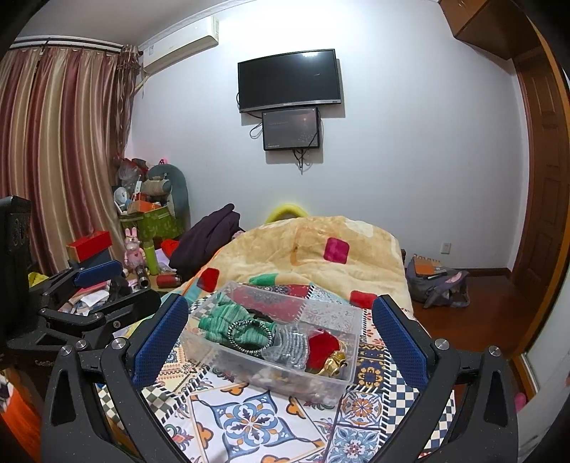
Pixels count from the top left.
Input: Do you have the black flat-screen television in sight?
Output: yes
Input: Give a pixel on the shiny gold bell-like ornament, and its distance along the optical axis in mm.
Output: (333,363), 241 millimeters
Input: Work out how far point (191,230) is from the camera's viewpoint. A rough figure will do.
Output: 1020 millimeters
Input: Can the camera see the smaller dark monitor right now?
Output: yes
